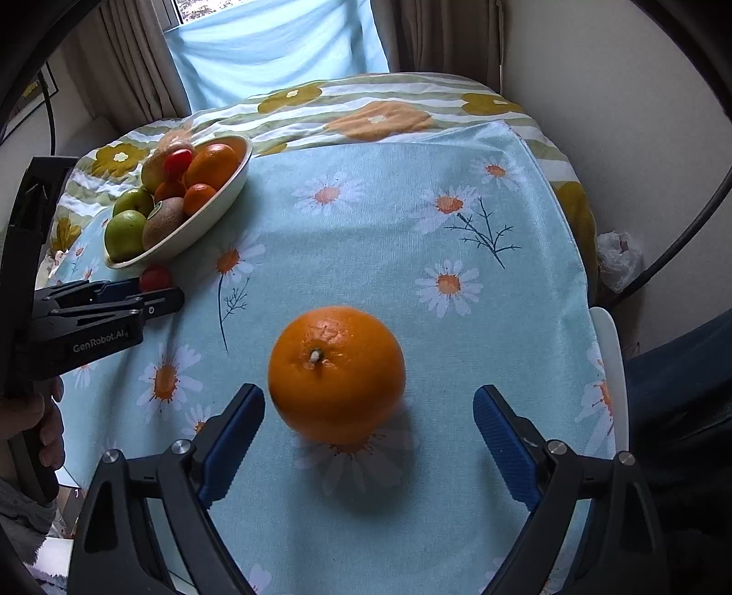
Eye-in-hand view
Prompt: how far away is point [373, 113] from the camera in this shot
Answer in a sentence.
Response: The image puts point [373, 113] at a depth of 0.640 m.

Prompt: Estimate the true distance between point [332, 281] and point [373, 113]. Answer in a sentence.
Response: Taking depth into account, point [332, 281] and point [373, 113] are 0.710 m apart.

Prompt: Distance, point [219, 378] to point [499, 137]? Answer in a sentence.
Response: As the crow flies, point [219, 378] to point [499, 137] is 0.336 m.

Prompt: Tell me which of point [547, 214] and point [499, 137] sits nearer to the lens. Answer in a sentence.
Response: Depth-wise, of point [547, 214] and point [499, 137], the nearer is point [547, 214].

Prompt: Checking: how far is point [332, 281] from my camera right now? Answer in a sentence.
Response: Point [332, 281] appears at a camera distance of 0.176 m.

Prompt: Roughly how far is point [416, 186] from point [396, 313] in the actual scene? Answer in a sentence.
Response: The real-world distance between point [416, 186] and point [396, 313] is approximately 0.117 m.

Prompt: Of point [416, 186] and point [396, 313], is the latter farther from the camera? Return a boolean.
Response: False

Prompt: So how far away from us is point [219, 378] in this picture? Answer in a sentence.
Response: The distance from the camera to point [219, 378] is 0.153 m.

